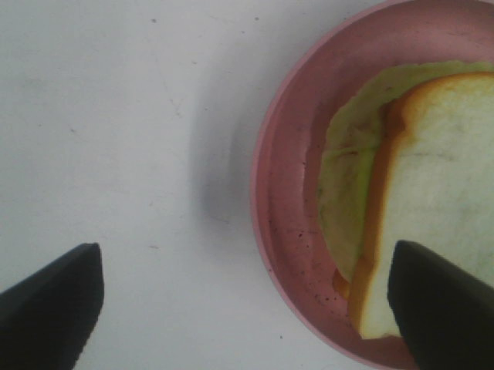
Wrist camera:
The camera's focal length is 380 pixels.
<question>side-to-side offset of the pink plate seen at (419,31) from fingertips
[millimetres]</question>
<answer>99 mm to the right.</answer>
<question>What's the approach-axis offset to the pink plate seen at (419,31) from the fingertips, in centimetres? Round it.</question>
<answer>~13 cm.</answer>
